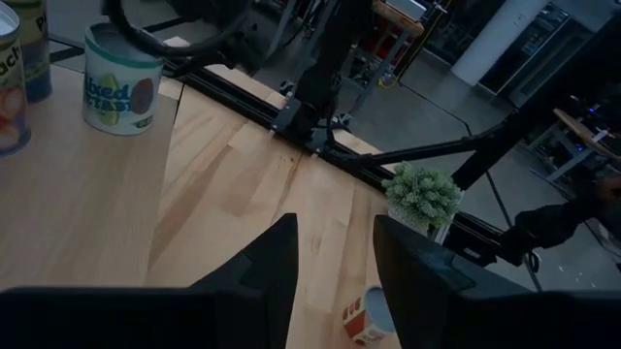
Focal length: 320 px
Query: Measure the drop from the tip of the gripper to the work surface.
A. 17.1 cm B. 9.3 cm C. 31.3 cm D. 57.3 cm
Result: C
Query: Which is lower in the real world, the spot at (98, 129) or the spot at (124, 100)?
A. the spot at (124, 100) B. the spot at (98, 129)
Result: B
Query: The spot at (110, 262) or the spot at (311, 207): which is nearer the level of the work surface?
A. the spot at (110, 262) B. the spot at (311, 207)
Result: B
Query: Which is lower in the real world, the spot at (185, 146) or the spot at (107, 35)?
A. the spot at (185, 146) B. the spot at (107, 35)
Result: A
